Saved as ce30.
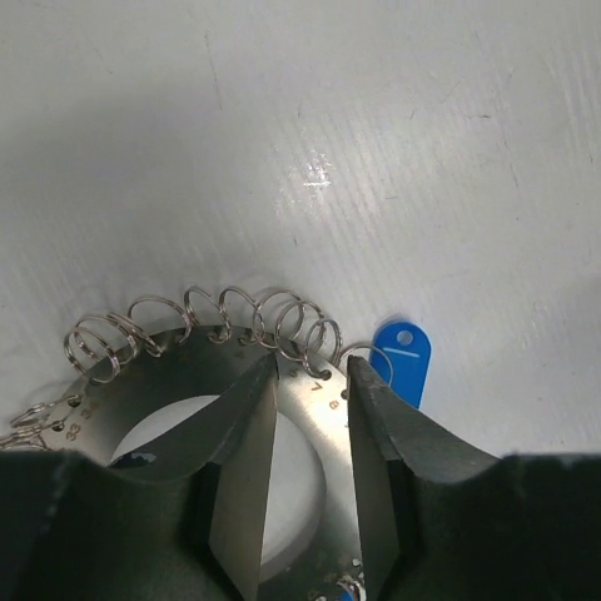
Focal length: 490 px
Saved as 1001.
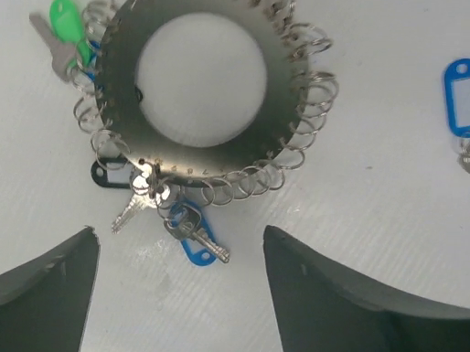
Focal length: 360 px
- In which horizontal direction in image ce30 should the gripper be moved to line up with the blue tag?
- Right
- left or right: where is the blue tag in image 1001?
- Right
